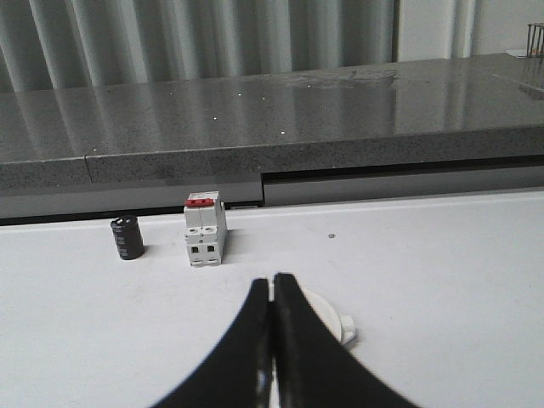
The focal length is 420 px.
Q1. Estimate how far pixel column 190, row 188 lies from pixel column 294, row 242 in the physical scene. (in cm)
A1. 17.2 centimeters

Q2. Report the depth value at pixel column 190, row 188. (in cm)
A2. 57.8 centimeters

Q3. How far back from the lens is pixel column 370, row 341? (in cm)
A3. 35.3 centimeters

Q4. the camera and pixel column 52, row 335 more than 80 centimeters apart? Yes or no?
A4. No

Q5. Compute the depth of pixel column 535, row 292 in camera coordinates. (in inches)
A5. 15.4 inches

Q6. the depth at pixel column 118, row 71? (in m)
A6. 1.054 meters

